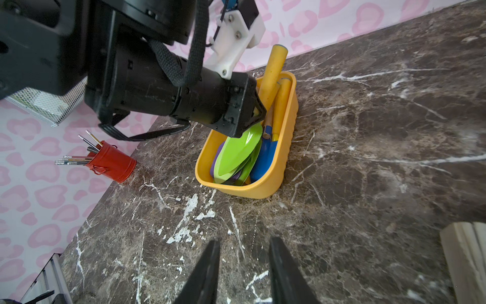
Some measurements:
Relative to where the hand is now, is the longest yellow handle at (279, 53) left or right?
[A] right
[B] left
=> A
How much farther forward along the tool axis is the longest yellow handle at (279, 53) than the fingertips?
[A] 24.0 cm
[B] 14.1 cm
=> A
Homework: in the wrist camera image, how far above or below the gripper axis is the longest yellow handle at (279, 53)?
[A] down 9.8 cm
[B] up 9.8 cm
=> B
